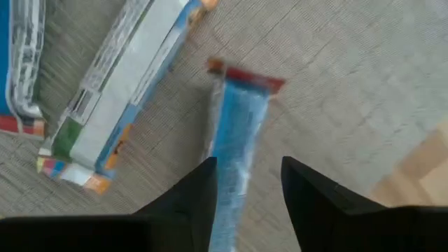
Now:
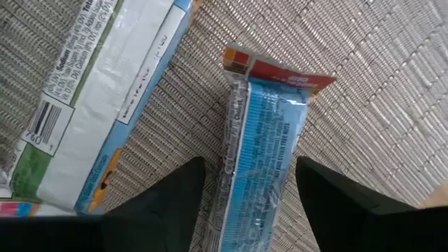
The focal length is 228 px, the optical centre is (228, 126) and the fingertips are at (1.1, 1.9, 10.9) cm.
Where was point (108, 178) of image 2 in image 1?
[119, 147]
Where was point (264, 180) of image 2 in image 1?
[234, 154]
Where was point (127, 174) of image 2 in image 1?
[133, 148]
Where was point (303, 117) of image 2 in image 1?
[265, 109]
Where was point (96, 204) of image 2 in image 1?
[109, 165]
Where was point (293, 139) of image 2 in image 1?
[256, 124]
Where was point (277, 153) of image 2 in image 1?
[244, 134]
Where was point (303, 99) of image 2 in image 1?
[264, 95]
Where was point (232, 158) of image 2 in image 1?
[211, 136]
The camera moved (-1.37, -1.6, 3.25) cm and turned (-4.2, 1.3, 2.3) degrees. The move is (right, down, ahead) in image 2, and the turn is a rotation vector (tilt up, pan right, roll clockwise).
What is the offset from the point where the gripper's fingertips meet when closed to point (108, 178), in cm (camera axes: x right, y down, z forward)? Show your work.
Match in image 1: (119, 147)
Lens distortion: small
Corrected for the turn = (119, 147) rotated by (4.2, -1.3, -2.3) degrees = (114, 135)
Disparity in y = 135 - 178 = -43 px
Pixels from centre = 135 - 126 = 9 px
Depth = (focal length · move down - pixels from centre · move ahead) / disparity = (228 · (-1.6) - 9 · 3.25) / (-43) = (-364.8 - 29.25) / (-43) = -394.05 / (-43) = 9.2 cm
Right of the camera = (x - centre x) · depth / focal length = (108 - 228) · 9.2 / 228 = -4.8 cm
Down from the camera = (y - centre y) · depth / focal length = (178 - 126) · 9.2 / 228 = 2.1 cm
From the fingertips = (right, down, depth) - fingertips = (-4.8, 2.1, 9.2) - (1.1, 1.9, 10.9) = (-5.9, 0.2, -1.7) cm
If I closed now, would that point be between the fingertips? no
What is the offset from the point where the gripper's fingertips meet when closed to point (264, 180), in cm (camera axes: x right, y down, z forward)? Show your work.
Match in image 1: (234, 154)
Lens distortion: small
Corrected for the turn = (234, 154) rotated by (4.2, -1.3, -2.3) degrees = (230, 137)
Disparity in y = 137 - 180 = -43 px
Pixels from centre = 137 - 126 = 11 px
Depth = (focal length · move down - pixels from centre · move ahead) / disparity = (228 · (-1.6) - 11 · 3.25) / (-43) = (-364.8 - 35.75) / (-43) = -400.55 / (-43) = 9.3 cm
Right of the camera = (x - centre x) · depth / focal length = (264 - 228) · 9.3 / 228 = 1.5 cm
Down from the camera = (y - centre y) · depth / focal length = (180 - 126) · 9.3 / 228 = 2.2 cm
From the fingertips = (right, down, depth) - fingertips = (1.5, 2.2, 9.3) - (1.1, 1.9, 10.9) = (0.4, 0.3, -1.6) cm
If I closed now, would that point be between the fingertips? yes
